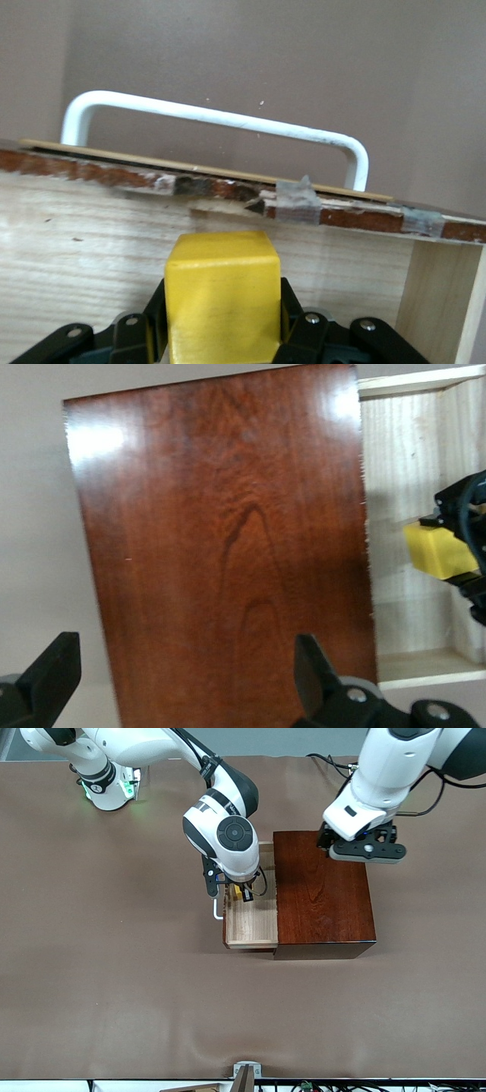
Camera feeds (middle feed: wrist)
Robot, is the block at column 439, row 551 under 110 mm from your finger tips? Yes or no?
No

